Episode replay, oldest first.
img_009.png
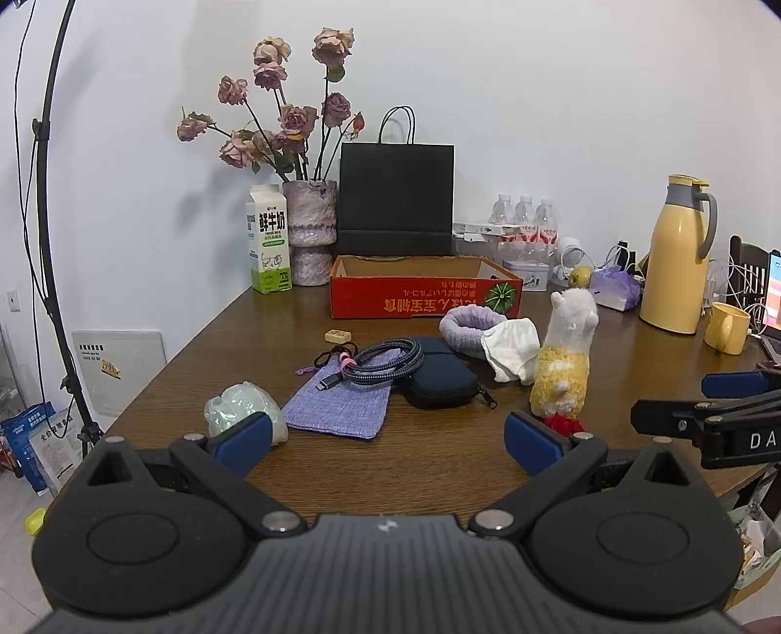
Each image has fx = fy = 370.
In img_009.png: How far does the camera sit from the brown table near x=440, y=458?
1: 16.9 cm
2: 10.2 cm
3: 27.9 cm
3: 27.9 cm
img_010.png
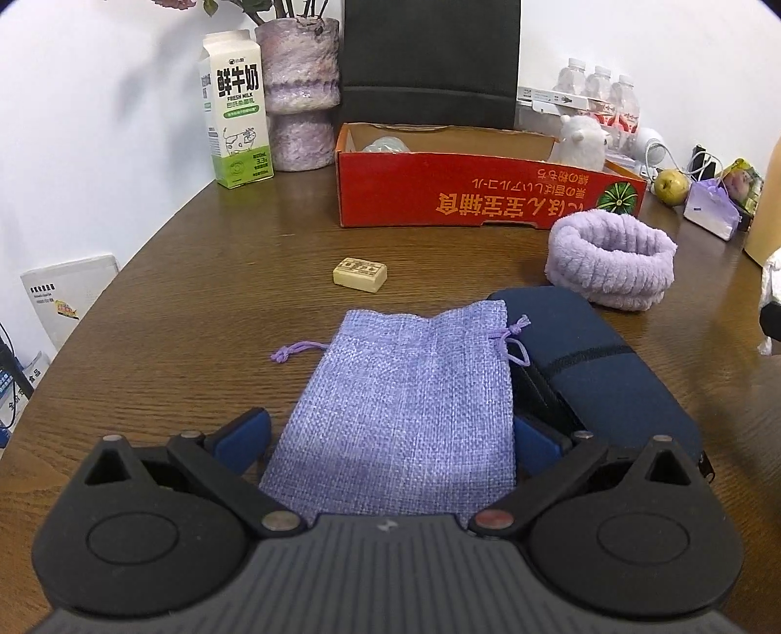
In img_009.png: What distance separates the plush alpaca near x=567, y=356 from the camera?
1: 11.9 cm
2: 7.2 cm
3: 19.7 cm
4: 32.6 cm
4: 32.6 cm
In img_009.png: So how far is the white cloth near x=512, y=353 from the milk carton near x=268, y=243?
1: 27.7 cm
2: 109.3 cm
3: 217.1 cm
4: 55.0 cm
4: 55.0 cm
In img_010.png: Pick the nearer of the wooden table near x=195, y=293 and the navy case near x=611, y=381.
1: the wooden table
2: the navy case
2: the navy case
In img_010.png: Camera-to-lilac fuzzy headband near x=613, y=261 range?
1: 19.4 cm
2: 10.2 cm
1: 19.4 cm
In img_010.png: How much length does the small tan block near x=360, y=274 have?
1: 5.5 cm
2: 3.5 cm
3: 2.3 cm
2: 3.5 cm
